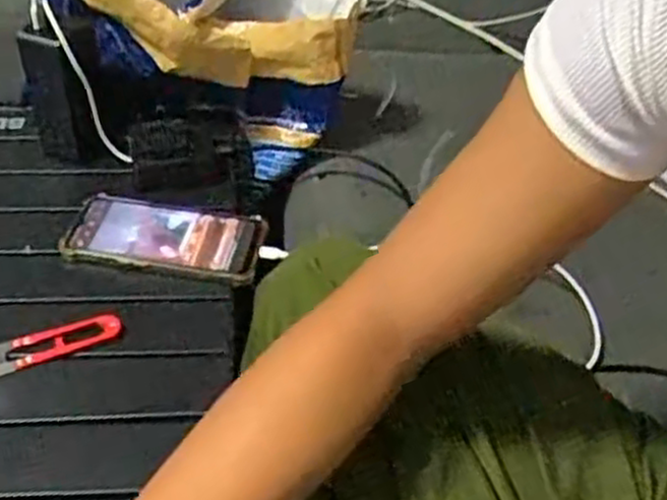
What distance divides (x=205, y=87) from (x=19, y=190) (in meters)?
0.213

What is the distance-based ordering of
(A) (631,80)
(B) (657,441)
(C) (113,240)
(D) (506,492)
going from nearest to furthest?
(A) (631,80)
(D) (506,492)
(B) (657,441)
(C) (113,240)

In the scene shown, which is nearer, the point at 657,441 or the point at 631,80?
the point at 631,80

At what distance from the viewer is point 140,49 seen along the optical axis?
75.7cm

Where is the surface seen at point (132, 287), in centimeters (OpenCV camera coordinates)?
(-16.5, 3.0, 62.9)

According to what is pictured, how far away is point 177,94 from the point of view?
78.2 centimetres

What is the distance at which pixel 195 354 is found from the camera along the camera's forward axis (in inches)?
23.10

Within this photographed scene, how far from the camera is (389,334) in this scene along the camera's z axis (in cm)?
35.7

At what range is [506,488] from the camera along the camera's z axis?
458mm

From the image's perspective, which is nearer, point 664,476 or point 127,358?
point 664,476

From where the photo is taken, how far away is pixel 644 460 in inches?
19.35

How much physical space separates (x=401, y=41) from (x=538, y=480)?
2.496 feet

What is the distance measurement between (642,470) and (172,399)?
1.042ft

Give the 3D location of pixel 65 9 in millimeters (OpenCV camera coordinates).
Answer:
(-258, -232, 735)

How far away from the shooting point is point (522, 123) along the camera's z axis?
1.092 ft

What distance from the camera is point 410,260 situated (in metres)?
0.364

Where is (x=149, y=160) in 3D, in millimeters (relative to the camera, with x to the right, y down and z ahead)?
(-179, -88, 745)

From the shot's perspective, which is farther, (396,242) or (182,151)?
(182,151)

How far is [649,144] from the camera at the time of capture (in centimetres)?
30.1

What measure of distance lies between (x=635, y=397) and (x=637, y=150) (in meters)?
0.402

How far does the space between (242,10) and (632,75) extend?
1.979 feet

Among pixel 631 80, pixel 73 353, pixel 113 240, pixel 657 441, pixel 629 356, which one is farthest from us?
pixel 629 356

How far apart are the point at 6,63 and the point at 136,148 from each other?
21.88 inches
